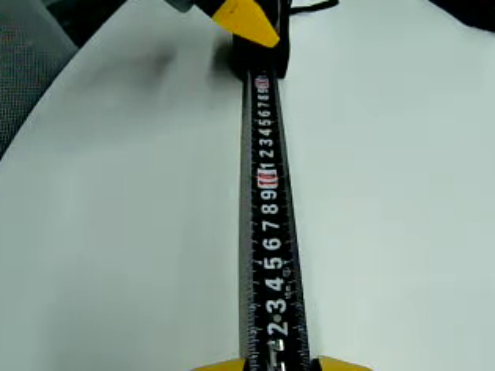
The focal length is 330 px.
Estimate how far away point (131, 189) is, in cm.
18.9
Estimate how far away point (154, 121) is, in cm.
23.0
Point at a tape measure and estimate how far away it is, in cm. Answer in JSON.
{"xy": [275, 310], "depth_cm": 12.4}
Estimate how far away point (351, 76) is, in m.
0.271
